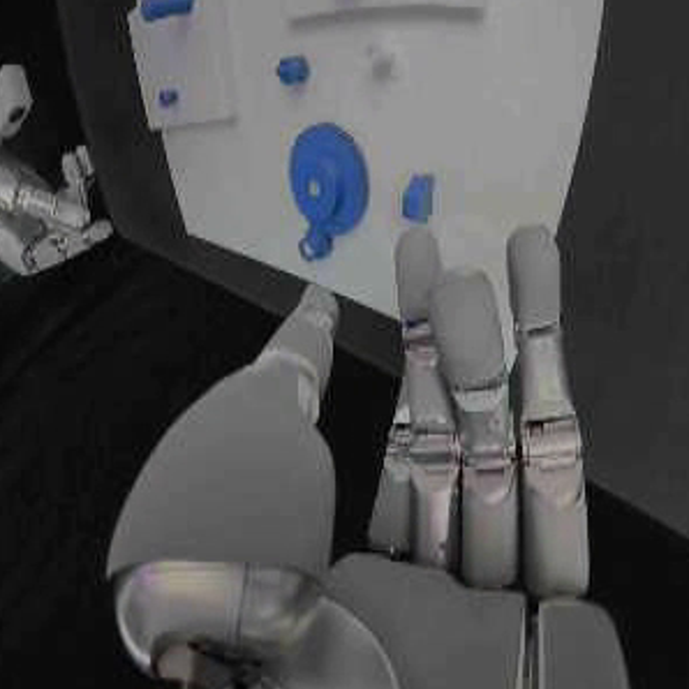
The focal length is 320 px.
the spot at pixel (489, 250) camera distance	0.171 m
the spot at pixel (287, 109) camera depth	0.200 m
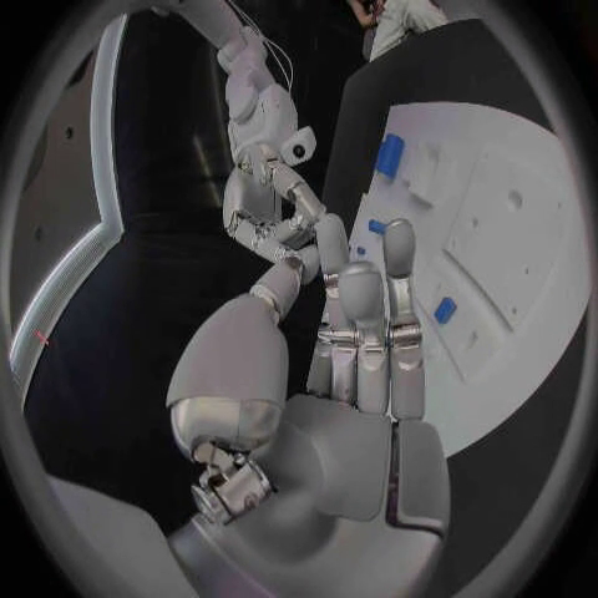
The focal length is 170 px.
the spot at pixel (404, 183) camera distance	0.225 m
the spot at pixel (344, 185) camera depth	0.457 m
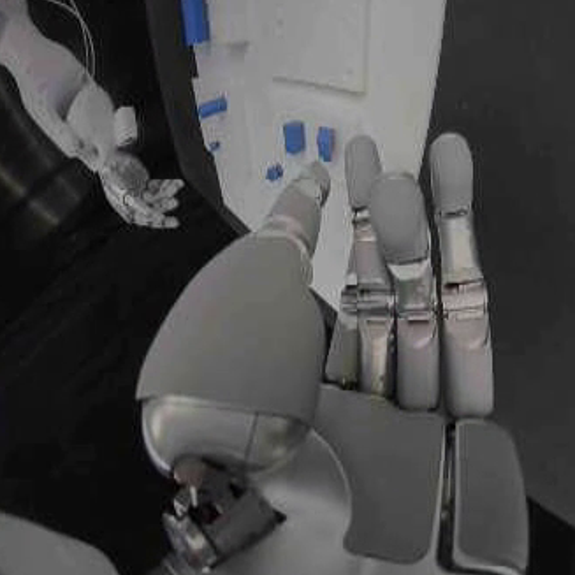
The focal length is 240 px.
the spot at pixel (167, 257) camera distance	1.183 m
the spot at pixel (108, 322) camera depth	0.950 m
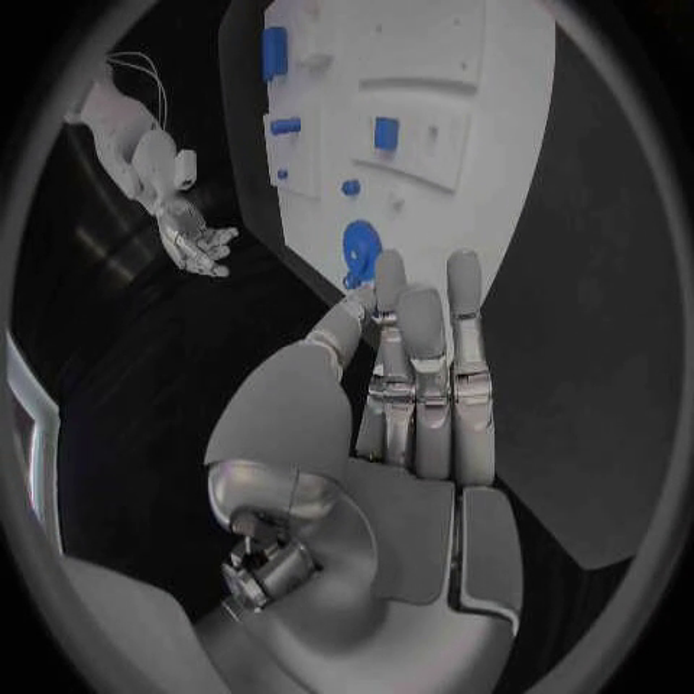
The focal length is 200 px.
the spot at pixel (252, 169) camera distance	0.377 m
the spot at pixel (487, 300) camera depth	0.148 m
